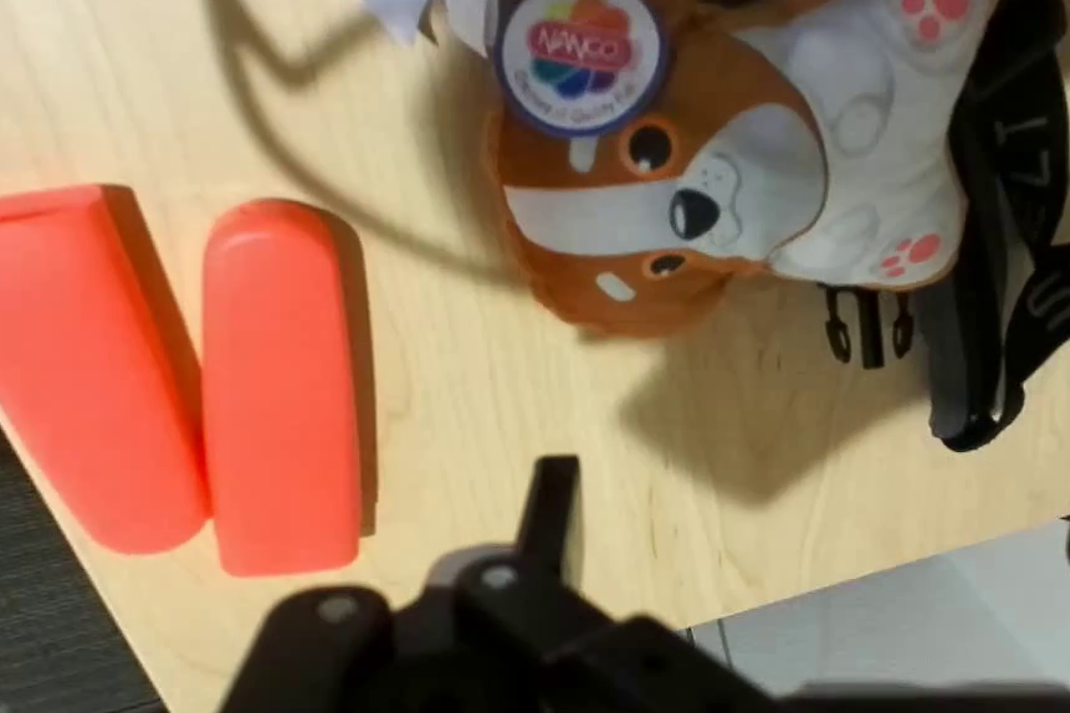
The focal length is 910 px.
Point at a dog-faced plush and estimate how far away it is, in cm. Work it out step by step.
Pixel: (776, 172)
Endpoints: (492, 144), (946, 144)
Size in pixels = 946 - 492 = 454 px
Real size ≈ 11.2 cm
Depth = focal length × real size / size in pixels = 910 × 11.2 / 454 = 22.4 cm
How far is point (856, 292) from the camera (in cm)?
30.5
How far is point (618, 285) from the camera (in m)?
0.231
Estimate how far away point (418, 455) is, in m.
0.297
